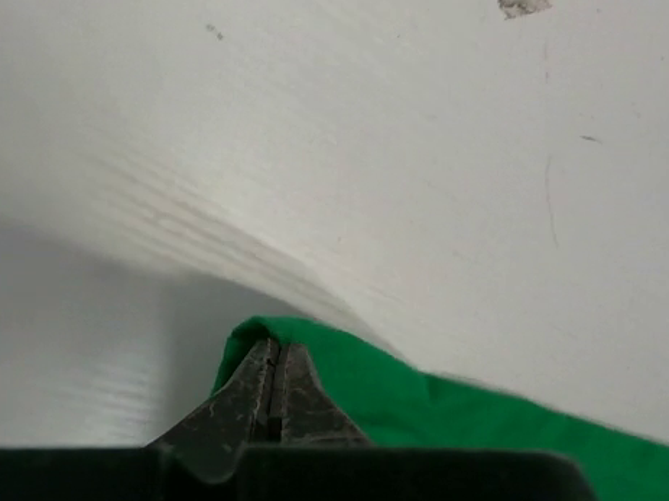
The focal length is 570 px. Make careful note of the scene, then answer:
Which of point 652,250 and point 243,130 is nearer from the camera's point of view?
point 243,130

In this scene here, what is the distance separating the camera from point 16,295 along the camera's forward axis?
6.11 inches

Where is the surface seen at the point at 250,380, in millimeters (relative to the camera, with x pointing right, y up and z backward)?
(-17, -26, -110)

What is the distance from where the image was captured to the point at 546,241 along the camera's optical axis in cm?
25.0

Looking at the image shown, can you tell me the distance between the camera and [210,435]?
0.271 ft

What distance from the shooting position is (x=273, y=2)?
0.179m

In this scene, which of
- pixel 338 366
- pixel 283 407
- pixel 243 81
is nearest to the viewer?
pixel 283 407

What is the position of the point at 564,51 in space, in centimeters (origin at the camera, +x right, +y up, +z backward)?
(9.2, 8.0, -23.8)

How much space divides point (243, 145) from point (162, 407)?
89mm

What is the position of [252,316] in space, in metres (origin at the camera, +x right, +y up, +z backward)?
(-0.028, -0.023, -0.190)

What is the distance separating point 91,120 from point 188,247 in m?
0.046

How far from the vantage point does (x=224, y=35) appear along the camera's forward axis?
0.174 meters

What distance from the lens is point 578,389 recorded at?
275 millimetres

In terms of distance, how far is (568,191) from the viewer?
251 millimetres

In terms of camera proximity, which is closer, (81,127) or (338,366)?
(81,127)

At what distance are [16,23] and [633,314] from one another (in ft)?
0.933

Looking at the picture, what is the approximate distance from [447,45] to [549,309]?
0.405ft

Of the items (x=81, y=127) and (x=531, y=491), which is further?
(x=81, y=127)

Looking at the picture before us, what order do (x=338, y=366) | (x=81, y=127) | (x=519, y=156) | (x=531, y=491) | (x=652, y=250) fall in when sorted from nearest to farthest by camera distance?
(x=531, y=491) < (x=81, y=127) < (x=338, y=366) < (x=519, y=156) < (x=652, y=250)

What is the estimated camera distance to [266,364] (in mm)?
122

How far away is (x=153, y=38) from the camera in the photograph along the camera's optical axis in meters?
0.164

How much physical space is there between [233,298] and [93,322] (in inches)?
1.75

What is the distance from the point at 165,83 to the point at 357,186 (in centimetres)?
7.3
